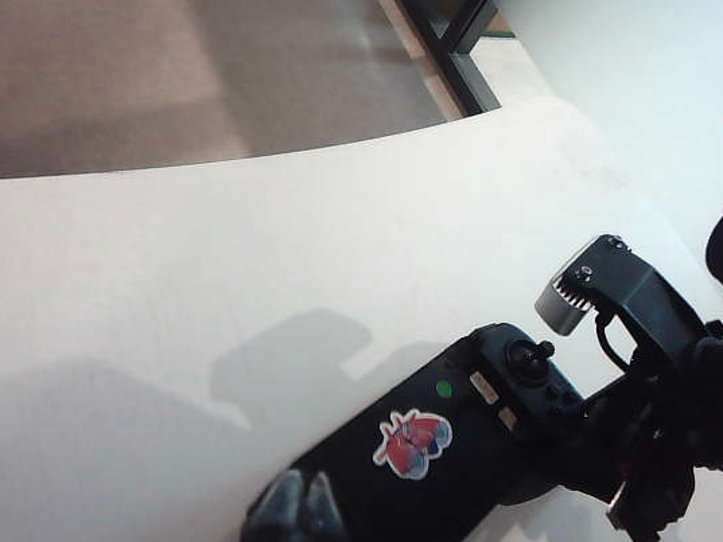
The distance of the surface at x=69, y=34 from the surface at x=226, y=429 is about 4.0 feet.
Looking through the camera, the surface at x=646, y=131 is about 4.1 feet away.
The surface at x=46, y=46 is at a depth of 4.0 feet.
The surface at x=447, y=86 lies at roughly 5.5 feet from the camera.
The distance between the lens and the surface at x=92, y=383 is 1.0 feet.
